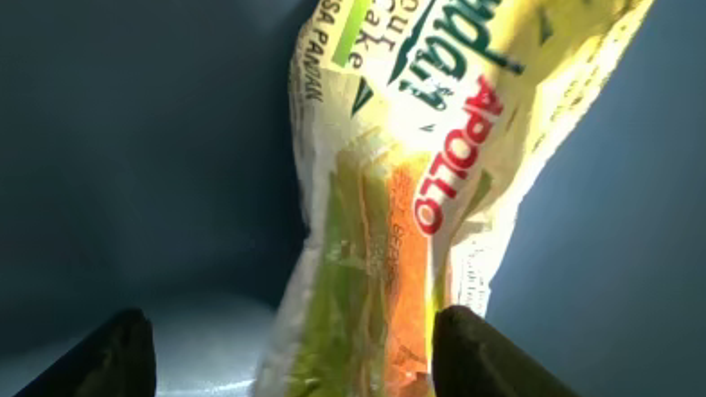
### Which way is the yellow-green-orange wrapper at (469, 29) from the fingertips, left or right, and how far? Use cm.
Right 3.3 centimetres.

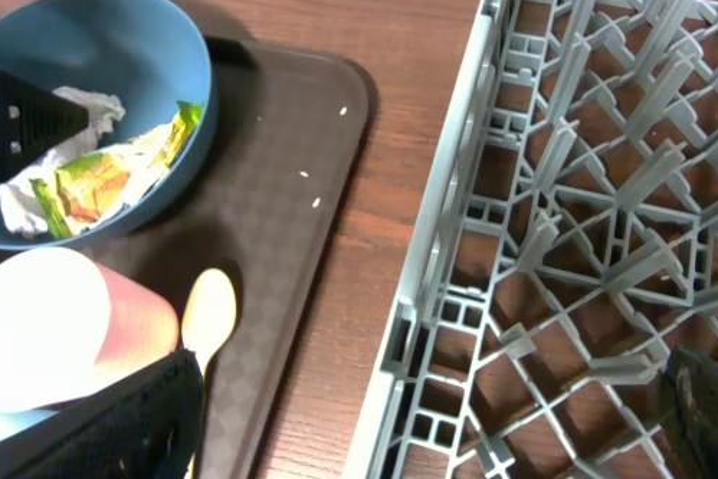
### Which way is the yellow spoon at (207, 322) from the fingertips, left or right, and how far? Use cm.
Left 13.7 centimetres.

